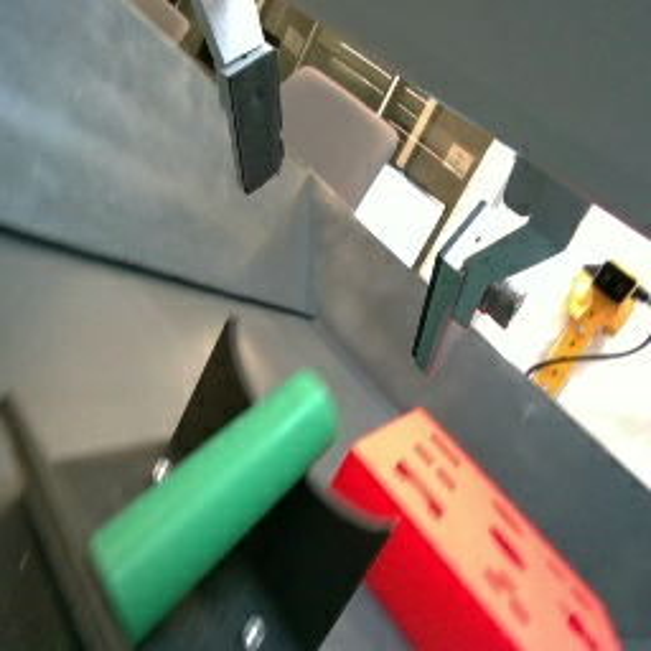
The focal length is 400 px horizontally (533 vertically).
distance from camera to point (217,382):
221 millimeters
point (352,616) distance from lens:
238 millimeters
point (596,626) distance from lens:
338 millimeters
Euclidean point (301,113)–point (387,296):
940 millimeters
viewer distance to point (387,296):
640 millimeters
